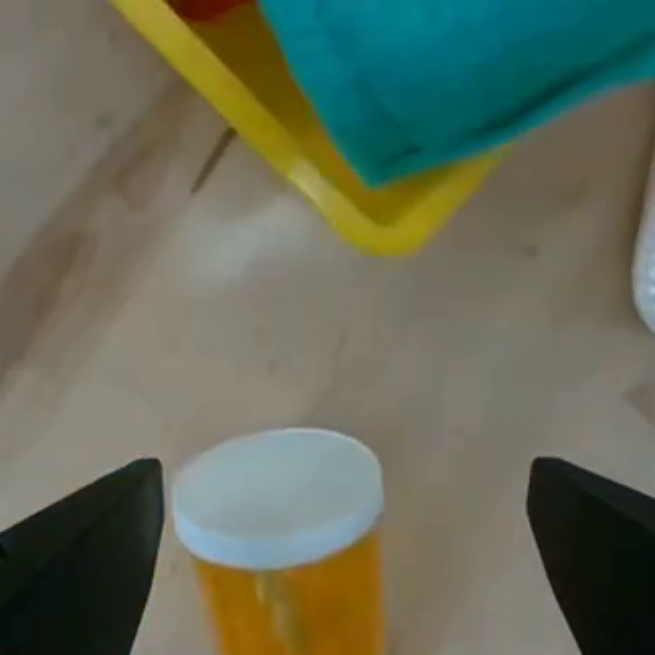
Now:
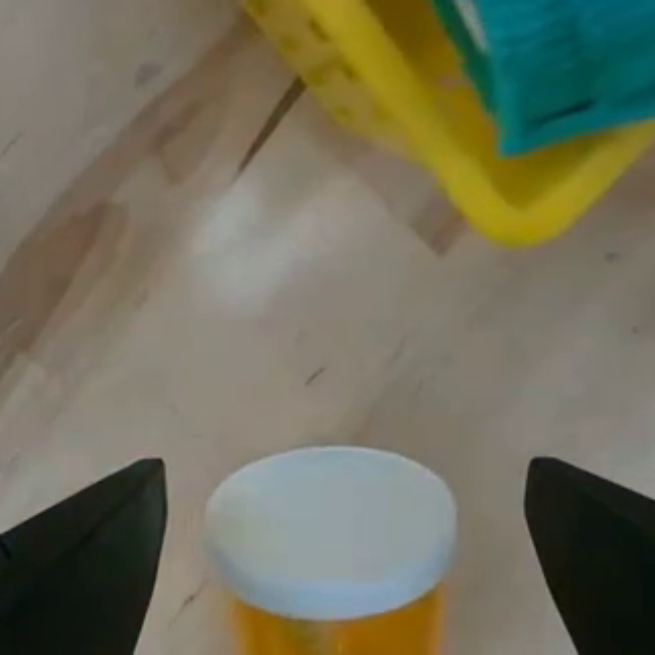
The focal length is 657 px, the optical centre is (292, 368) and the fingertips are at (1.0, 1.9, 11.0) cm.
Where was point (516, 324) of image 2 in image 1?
[448, 314]
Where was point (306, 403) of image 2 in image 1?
[266, 391]
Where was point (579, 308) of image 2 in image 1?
[504, 297]
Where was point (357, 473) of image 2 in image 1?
[308, 449]
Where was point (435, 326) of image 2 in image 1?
[375, 319]
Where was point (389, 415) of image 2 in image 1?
[340, 398]
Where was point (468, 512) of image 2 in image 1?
[412, 481]
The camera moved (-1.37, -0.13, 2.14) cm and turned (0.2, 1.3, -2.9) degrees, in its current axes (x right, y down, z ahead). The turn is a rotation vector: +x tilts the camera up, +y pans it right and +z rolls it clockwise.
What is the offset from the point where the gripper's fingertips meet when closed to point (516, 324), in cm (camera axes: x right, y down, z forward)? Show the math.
Same point in image 1: (448, 314)
Lens distortion: small
Without the rotation = (448, 314) rotated by (-0.2, -1.3, 2.9) degrees = (435, 324)
Parallax in x = 435 - 516 = -81 px
Pixels from centre = 435 - 292 = 143 px
Depth = (focal length * move right - pixels from centre * move ahead) / parallax = (657 * (-1.37) - 143 * 2.14) / (-81) = (-900.09 - 306.02) / (-81) = -1206.11 / (-81) = 14.9 cm
Right of the camera = (x - centre x) * depth / focal length = (516 - 292) * 14.9 / 657 = 5.1 cm
Down from the camera = (y - centre y) * depth / focal length = (324 - 368) * 14.9 / 657 = -1.0 cm
Offset = (right, down, depth) - fingertips = (5.1, -1.0, 14.9) - (1.0, 1.9, 11.0) = (4.1, -2.9, 3.9) cm
Between the fingers? no
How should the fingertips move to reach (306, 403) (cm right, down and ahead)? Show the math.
Same point in image 1: (266, 391)
Lens distortion: small
Without the rotation = (266, 391) rotated by (-0.2, -1.3, 2.9) degrees = (250, 392)
Parallax in x = 250 - 306 = -56 px
Pixels from centre = 250 - 292 = -42 px
Depth = (focal length * move right - pixels from centre * move ahead) / parallax = (657 * (-1.37) - (-42) * 2.14) / (-56) = (-900.09 - (-89.88)) / (-56) = -810.21 / (-56) = 14.5 cm
Right of the camera = (x - centre x) * depth / focal length = (306 - 292) * 14.5 / 657 = 0.3 cm
Down from the camera = (y - centre y) * depth / focal length = (403 - 368) * 14.5 / 657 = 0.8 cm
Offset = (right, down, depth) - fingertips = (0.3, 0.8, 14.5) - (1.0, 1.9, 11.0) = (-0.7, -1.1, 3.5) cm
Between the fingers? no
